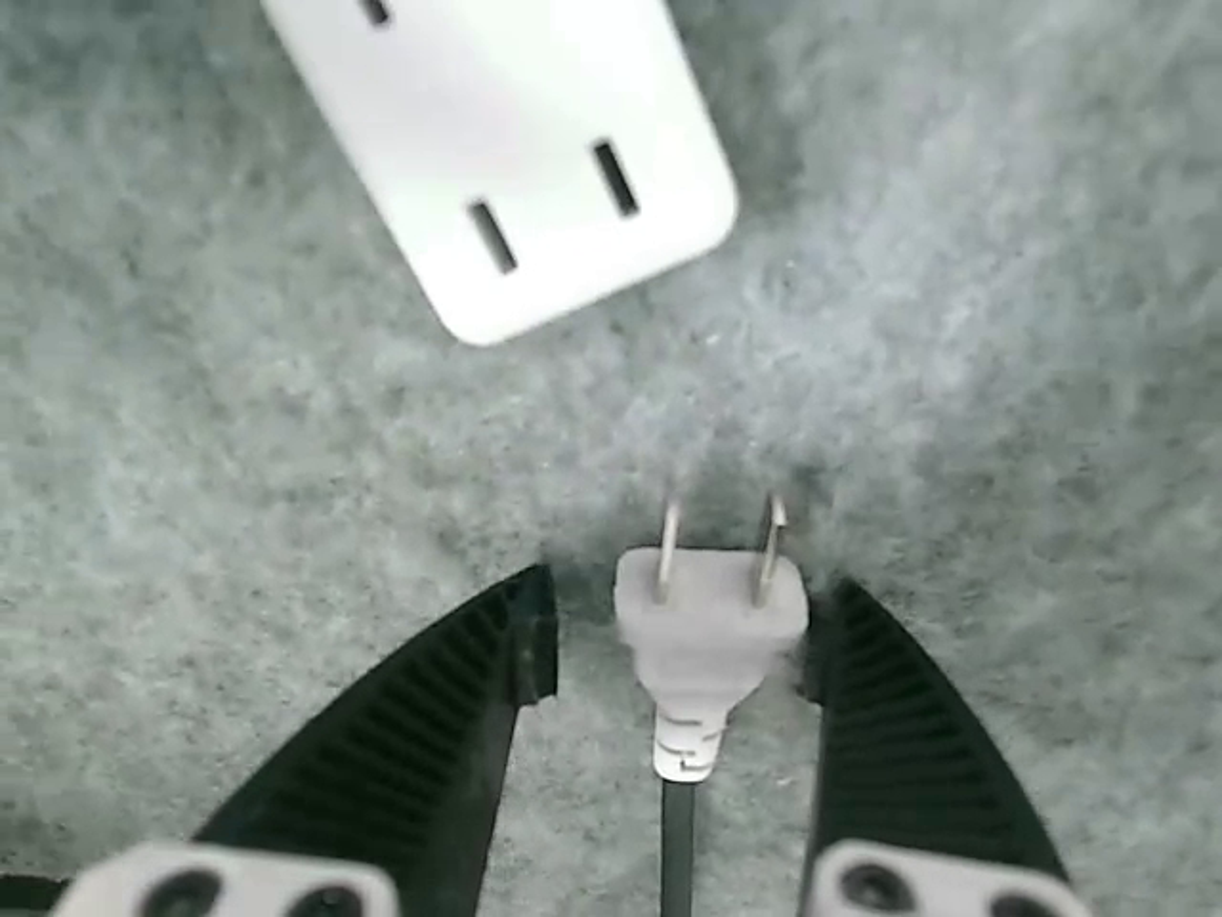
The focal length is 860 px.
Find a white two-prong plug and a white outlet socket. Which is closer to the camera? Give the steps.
White two-prong plug: at (711, 616), depth ~ 10.5 cm
White outlet socket: at (518, 155), depth ~ 7.2 cm
Comparison: 7.2 < 10.5
Closer: white outlet socket
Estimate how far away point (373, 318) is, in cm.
10.2
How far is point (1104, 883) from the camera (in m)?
0.143
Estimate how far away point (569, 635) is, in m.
0.124
